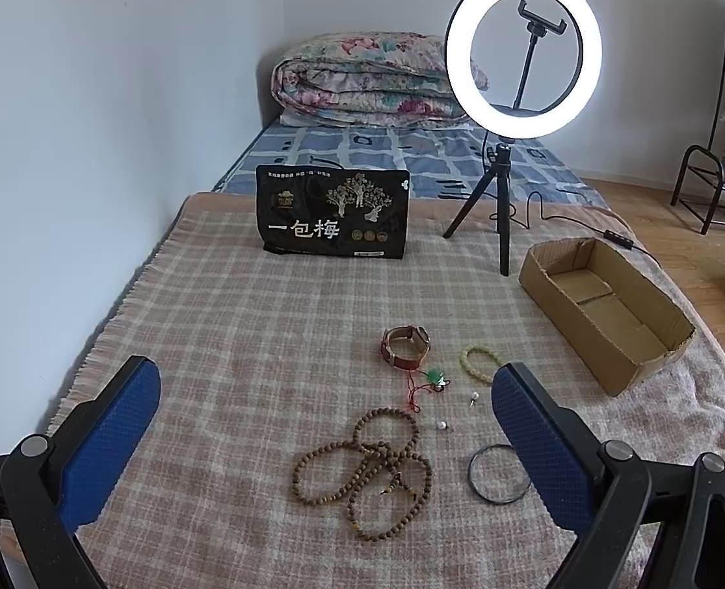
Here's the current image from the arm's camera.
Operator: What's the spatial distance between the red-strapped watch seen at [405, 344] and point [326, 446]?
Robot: 6.8 inches
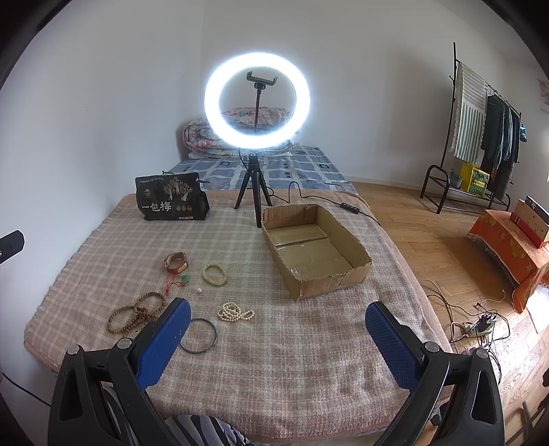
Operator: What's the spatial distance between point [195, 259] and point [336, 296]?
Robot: 12.6 inches
